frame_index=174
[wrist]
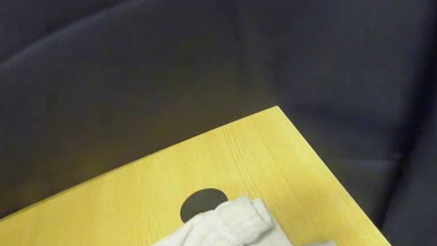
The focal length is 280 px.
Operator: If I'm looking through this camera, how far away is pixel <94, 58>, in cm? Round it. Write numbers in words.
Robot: Twenty-eight centimetres.
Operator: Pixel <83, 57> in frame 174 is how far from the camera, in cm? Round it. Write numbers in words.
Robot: Twenty-seven centimetres.
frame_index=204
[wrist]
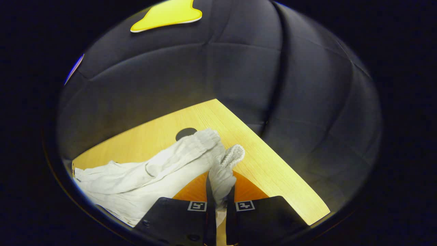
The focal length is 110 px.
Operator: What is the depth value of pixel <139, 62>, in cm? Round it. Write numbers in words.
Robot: Sixteen centimetres.
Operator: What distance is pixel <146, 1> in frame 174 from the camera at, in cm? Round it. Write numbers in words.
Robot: Twenty-four centimetres.
